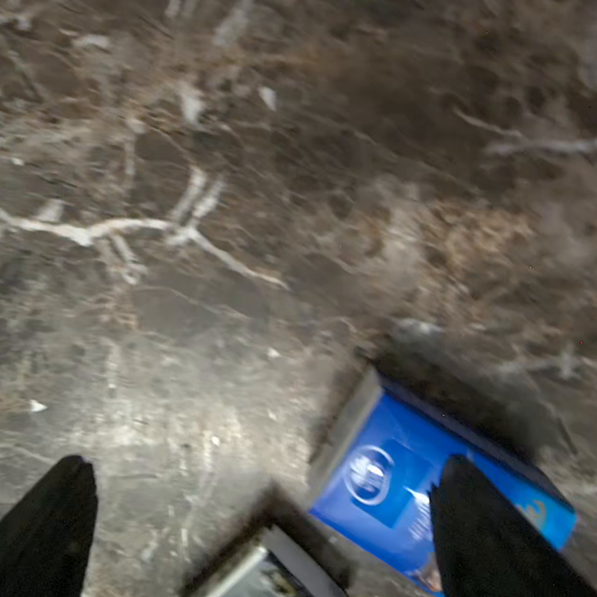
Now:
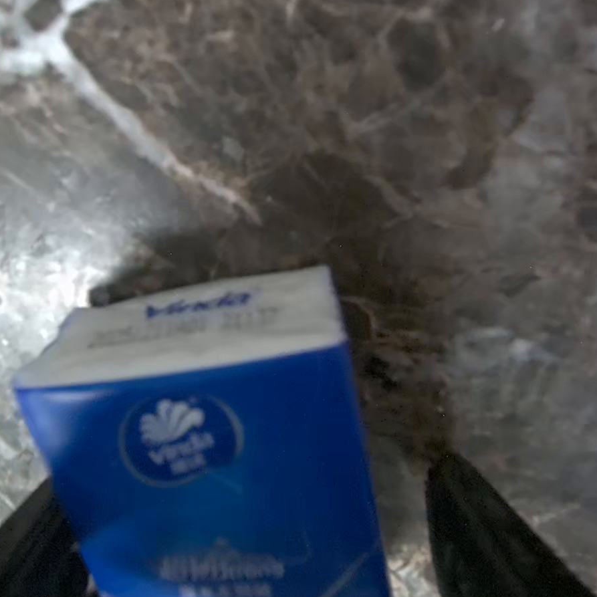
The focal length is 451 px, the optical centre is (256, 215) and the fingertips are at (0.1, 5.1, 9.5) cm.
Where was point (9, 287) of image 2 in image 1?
[174, 347]
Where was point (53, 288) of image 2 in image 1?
[196, 343]
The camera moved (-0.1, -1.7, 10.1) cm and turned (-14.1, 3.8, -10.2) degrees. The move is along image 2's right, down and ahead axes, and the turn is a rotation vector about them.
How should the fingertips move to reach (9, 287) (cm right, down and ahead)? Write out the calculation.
Same point in image 1: (174, 347)
Lens distortion: small
Corrected for the turn = (174, 347) rotated by (14.1, -3.8, 10.2) degrees = (134, 215)
Disparity in x = 134 - 9 = 125 px
Pixels from centre = 134 - 256 = -122 px
Depth = (focal length × move right - pixels from centre × move ahead) / disparity = (451 × (-0.1) - (-122) × 10.1) / 125 = (-45.1 - (-1232.2)) / 125 = 1187.1 / 125 = 9.5 cm
Right of the camera = (x - centre x) × depth / focal length = (9 - 256) × 9.5 / 451 = -5.2 cm
Down from the camera = (y - centre y) × depth / focal length = (287 - 215) × 9.5 / 451 = 1.5 cm
Offset = (right, down, depth) - fingertips = (-5.2, 1.5, 9.5) - (0.1, 5.1, 9.5) = (-5.3, -3.6, 0.0) cm
Would closing now pinch that exact spot? no
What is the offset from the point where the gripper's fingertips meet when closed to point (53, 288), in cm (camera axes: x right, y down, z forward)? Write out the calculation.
Same point in image 1: (196, 343)
Lens distortion: small
Corrected for the turn = (196, 343) rotated by (14.1, -3.8, 10.2) degrees = (156, 215)
Disparity in x = 156 - 53 = 103 px
Pixels from centre = 156 - 256 = -100 px
Depth = (focal length × move right - pixels from centre × move ahead) / disparity = (451 × (-0.1) - (-100) × 10.1) / 103 = (-45.1 - (-1010)) / 103 = 964.9 / 103 = 9.4 cm
Right of the camera = (x - centre x) × depth / focal length = (53 - 256) × 9.4 / 451 = -4.2 cm
Down from the camera = (y - centre y) × depth / focal length = (288 - 215) × 9.4 / 451 = 1.5 cm
Offset = (right, down, depth) - fingertips = (-4.2, 1.5, 9.4) - (0.1, 5.1, 9.5) = (-4.3, -3.6, -0.1) cm
Would closing now pinch that exact spot? no
